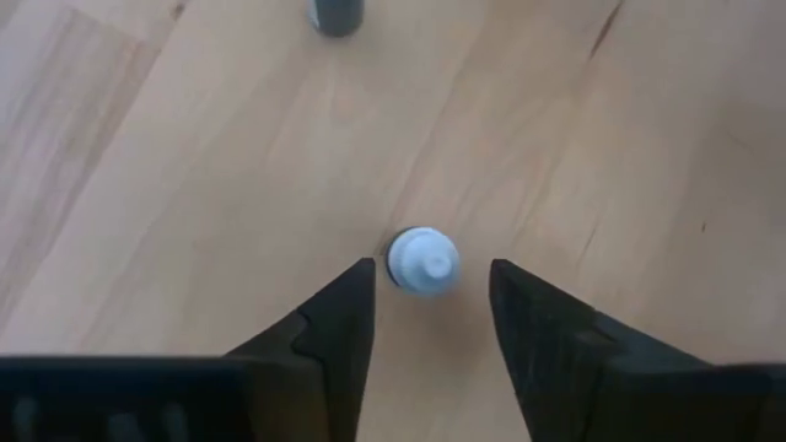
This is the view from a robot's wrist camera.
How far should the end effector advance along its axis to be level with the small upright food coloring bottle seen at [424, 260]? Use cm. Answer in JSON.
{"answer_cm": 0.7}
